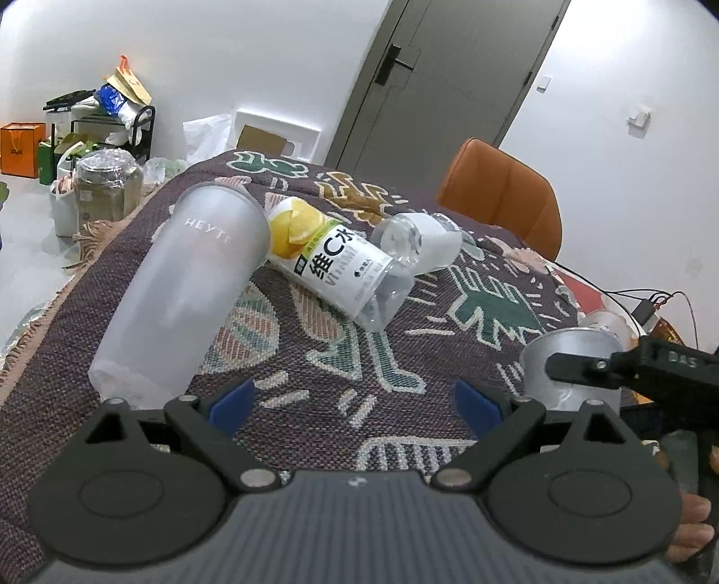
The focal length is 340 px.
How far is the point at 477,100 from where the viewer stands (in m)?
1.483

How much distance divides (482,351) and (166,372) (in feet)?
0.936

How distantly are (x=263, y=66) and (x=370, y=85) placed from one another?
54.0 centimetres

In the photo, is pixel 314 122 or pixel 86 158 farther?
pixel 314 122

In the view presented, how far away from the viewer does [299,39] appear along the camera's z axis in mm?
1221

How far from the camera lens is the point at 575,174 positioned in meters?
1.108

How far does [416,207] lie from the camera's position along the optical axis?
56.4 cm

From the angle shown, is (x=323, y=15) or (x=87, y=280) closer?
(x=87, y=280)

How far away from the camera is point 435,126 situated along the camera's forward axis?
1.576 m

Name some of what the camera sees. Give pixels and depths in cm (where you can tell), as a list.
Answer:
- tall frosted HEYTEA cup (179, 292): 16.7 cm
- cloth (315, 359): 23.9 cm
- white label (422, 242): 32.7 cm
- orange chair (499, 192): 87.2 cm
- lemon vitamin-water bottle (332, 260)

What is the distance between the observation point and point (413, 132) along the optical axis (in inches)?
62.68

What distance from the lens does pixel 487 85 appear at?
4.660ft

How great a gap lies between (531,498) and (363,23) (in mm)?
1784

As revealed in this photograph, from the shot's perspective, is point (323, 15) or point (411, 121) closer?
point (323, 15)

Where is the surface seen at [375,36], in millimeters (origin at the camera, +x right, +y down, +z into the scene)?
(89, -1277, 1240)

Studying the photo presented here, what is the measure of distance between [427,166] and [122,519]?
1.909 meters

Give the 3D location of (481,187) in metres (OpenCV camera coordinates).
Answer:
(0.336, -0.309, 0.828)

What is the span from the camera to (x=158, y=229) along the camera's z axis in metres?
0.272
